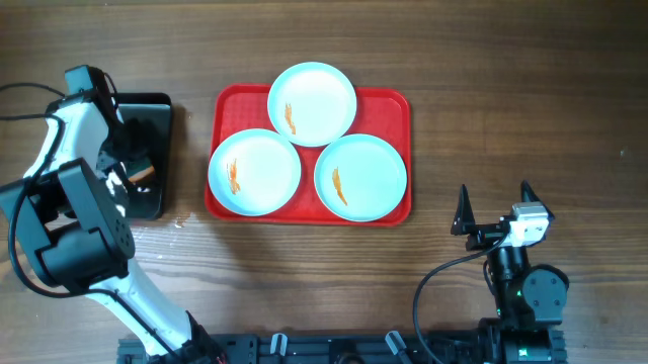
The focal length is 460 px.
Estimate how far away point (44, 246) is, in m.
0.486
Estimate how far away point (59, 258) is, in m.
0.490
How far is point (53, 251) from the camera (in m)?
0.490
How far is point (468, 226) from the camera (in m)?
0.684
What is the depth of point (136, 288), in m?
0.564
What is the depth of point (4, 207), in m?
0.474
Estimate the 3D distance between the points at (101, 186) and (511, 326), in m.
0.552
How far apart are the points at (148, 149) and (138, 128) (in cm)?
4.2
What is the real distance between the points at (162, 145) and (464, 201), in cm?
54.8
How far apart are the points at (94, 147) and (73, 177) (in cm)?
13.5
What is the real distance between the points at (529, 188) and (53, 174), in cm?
65.6
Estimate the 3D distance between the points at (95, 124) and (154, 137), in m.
0.235
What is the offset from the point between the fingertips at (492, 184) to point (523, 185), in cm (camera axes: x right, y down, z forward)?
4.8, 0.2, -0.6
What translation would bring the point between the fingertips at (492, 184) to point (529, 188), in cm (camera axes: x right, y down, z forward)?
5.1, 0.6, -1.8
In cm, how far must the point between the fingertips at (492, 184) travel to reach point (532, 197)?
6.2
